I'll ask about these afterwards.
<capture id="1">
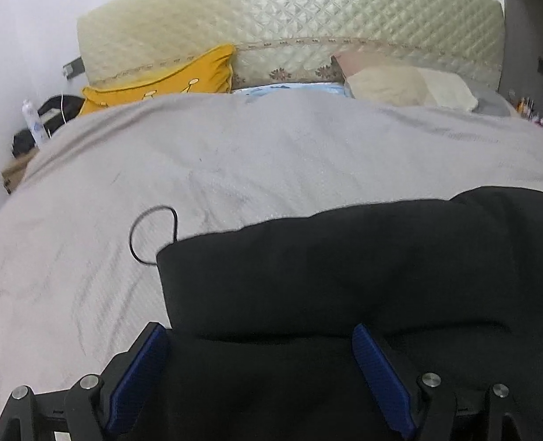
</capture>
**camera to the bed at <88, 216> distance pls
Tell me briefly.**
Maybe 37.3 cm.

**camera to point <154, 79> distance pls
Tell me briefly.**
About 79.6 cm.

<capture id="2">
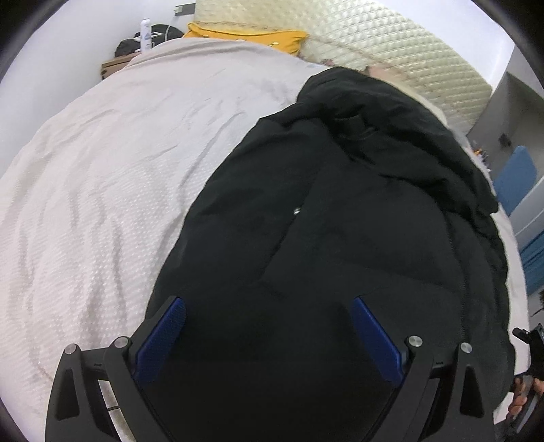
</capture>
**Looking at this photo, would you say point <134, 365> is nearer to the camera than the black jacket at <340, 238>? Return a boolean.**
True

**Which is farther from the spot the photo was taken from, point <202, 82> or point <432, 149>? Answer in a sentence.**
The more distant is point <202, 82>.

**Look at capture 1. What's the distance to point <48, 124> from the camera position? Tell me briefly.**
Depth: 81.6 cm.

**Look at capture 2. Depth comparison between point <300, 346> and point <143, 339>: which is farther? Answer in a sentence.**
The farther one is point <300, 346>.

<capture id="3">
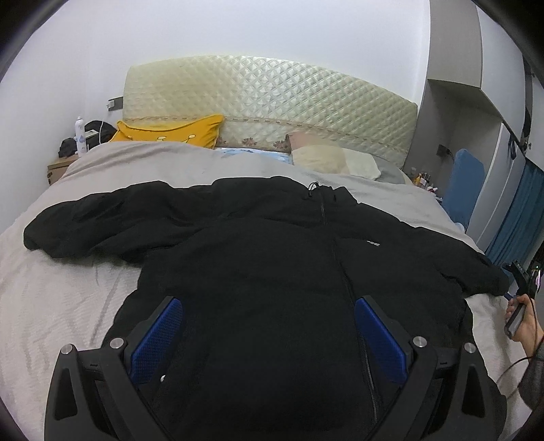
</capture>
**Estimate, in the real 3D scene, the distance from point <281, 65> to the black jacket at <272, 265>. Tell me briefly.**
roughly 103.8 cm

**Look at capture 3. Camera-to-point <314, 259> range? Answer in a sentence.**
Its depth is about 32.1 cm.

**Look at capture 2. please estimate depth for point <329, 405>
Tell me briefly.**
9.0 cm or so.

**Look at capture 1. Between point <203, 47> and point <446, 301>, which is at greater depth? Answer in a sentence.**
I'd go with point <203, 47>.

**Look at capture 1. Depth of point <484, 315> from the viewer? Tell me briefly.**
Roughly 9.2 cm.

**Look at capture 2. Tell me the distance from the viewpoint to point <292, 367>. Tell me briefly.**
Close to 10.4 cm.

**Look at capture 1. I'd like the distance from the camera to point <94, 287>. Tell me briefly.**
27.7 cm.

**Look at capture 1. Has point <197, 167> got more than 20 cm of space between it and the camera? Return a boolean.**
True

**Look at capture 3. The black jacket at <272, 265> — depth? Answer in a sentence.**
That's 29.7 cm.

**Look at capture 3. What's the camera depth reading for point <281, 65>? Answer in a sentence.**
Point <281, 65> sits about 79.6 cm away.

